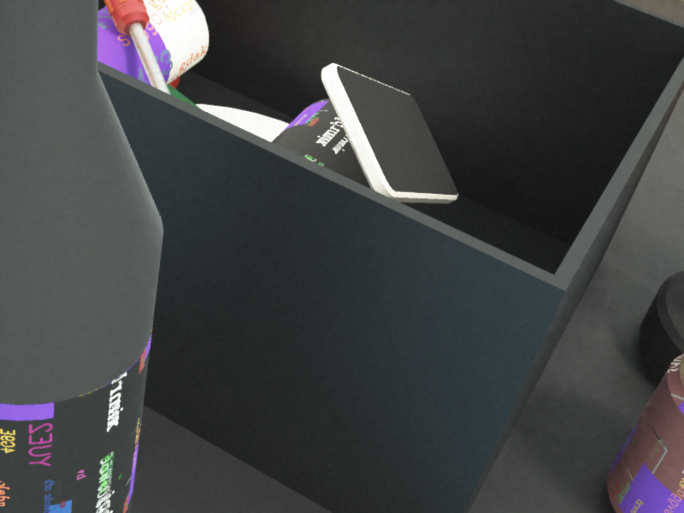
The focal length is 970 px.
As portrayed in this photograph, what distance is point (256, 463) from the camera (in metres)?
0.463

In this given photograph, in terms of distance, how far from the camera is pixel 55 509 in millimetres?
310

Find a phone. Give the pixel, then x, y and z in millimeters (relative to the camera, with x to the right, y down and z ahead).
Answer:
(389, 138), at (24, -59, 489)

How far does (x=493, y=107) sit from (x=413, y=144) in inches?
5.27

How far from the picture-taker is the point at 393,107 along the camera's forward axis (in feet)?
1.735

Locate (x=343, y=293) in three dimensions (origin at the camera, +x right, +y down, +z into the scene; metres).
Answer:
(0.001, 0.015, 0.386)

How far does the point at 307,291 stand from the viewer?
39.4 cm

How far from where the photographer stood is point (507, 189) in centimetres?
66.9

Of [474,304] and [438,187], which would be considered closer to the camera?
[474,304]

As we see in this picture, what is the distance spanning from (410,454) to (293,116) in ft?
1.209

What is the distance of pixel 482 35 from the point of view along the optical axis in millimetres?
623

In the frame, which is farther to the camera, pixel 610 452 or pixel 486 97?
pixel 486 97

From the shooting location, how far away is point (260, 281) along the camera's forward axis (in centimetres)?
40.4

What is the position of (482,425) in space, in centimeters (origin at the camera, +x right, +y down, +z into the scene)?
(5.6, 6.7, 38.6)

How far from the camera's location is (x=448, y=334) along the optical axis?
372 millimetres

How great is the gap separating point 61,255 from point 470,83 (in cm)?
43.6

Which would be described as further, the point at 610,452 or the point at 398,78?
the point at 398,78

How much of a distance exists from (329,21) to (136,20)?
0.663 ft
